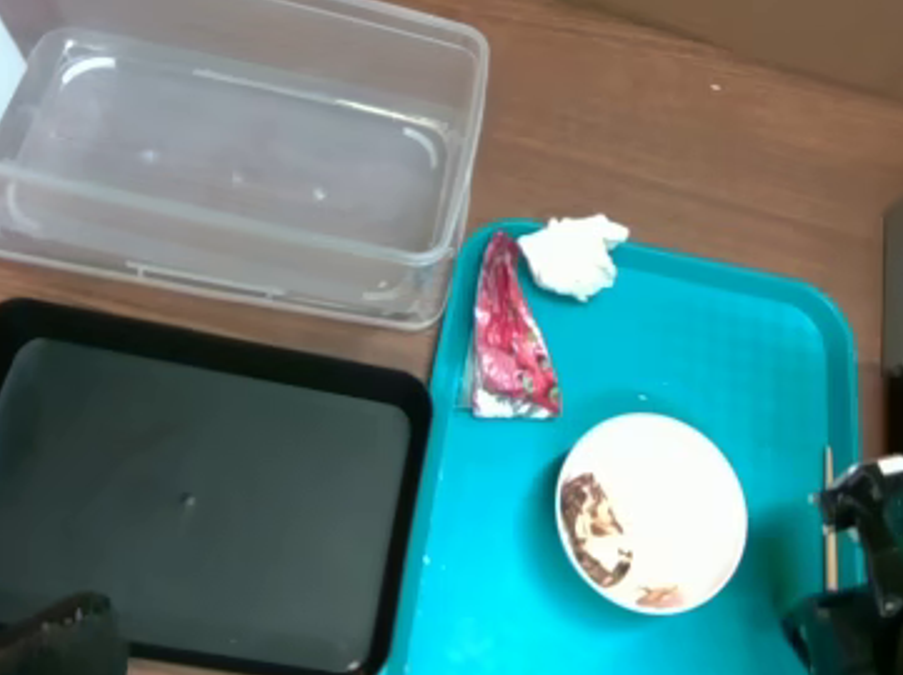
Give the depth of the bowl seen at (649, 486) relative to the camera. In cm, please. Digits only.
52.3

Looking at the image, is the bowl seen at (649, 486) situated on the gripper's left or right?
right

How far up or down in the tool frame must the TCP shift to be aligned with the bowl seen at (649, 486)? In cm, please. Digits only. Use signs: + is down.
23.7

